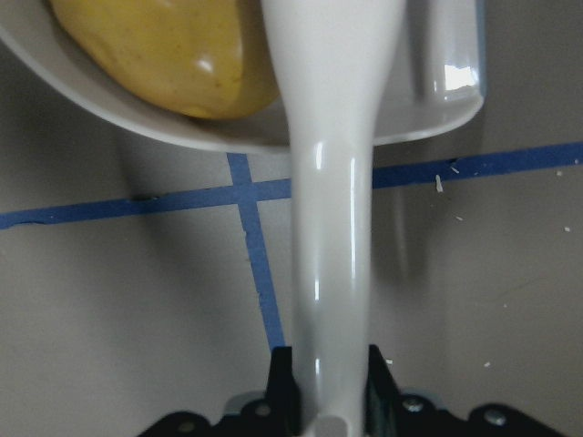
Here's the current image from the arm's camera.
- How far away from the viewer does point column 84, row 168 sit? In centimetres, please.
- around 22.1 centimetres
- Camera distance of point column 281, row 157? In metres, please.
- around 0.201 metres
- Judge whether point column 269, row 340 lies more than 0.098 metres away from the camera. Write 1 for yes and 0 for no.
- 1
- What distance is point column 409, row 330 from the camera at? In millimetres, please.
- around 223 millimetres
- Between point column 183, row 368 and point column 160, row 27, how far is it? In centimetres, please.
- around 20.0 centimetres
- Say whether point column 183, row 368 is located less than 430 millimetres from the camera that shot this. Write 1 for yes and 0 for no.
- 1
